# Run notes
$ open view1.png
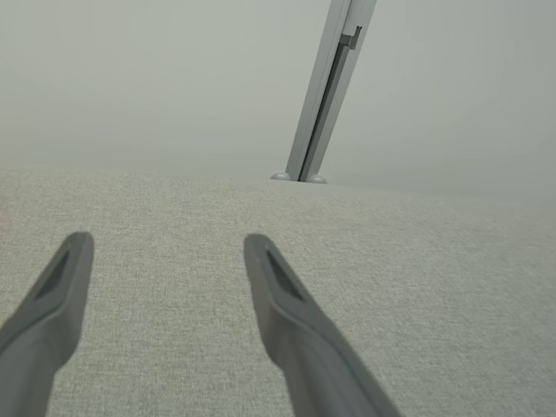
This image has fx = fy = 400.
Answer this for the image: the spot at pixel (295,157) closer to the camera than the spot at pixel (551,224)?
No
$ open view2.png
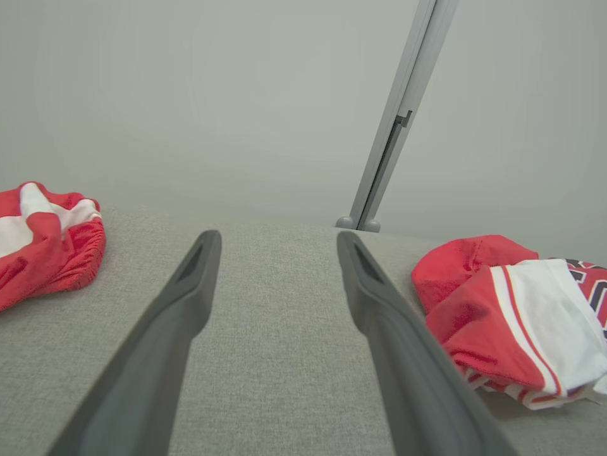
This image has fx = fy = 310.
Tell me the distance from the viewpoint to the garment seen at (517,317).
Depth: 8.9 inches.
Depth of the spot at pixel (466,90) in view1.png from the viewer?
30.4 inches.
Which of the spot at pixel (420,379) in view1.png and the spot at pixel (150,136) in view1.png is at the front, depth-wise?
Should be the spot at pixel (420,379) in view1.png.
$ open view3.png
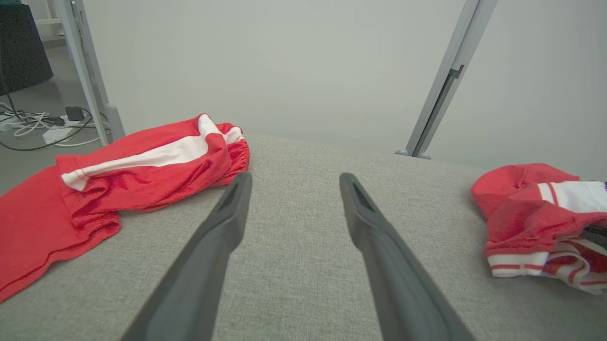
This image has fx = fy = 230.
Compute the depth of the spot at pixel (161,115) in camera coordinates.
It's roughly 30.2 inches from the lens.
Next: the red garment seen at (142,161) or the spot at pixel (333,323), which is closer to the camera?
The spot at pixel (333,323), by the look of it.
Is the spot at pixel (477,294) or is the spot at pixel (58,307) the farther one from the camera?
Probably the spot at pixel (477,294).
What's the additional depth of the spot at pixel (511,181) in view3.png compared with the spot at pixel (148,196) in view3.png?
It's 3.5 inches deeper.
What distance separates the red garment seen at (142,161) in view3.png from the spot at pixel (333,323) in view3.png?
It's about 10.2 inches.
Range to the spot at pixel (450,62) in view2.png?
Looks like 23.6 inches.
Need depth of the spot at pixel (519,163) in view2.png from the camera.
Its depth is about 28.4 inches.
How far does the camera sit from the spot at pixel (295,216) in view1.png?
About 15.2 inches.
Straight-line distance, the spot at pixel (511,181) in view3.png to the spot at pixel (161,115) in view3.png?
Just about 35.6 inches.
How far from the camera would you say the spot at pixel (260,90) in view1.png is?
Somewhere near 27.4 inches.
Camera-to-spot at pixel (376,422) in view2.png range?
Around 8.2 inches.
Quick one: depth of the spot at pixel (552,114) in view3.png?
The spot at pixel (552,114) in view3.png sits about 24.0 inches away.
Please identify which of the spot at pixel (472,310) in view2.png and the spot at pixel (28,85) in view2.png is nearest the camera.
Looks like the spot at pixel (472,310) in view2.png.
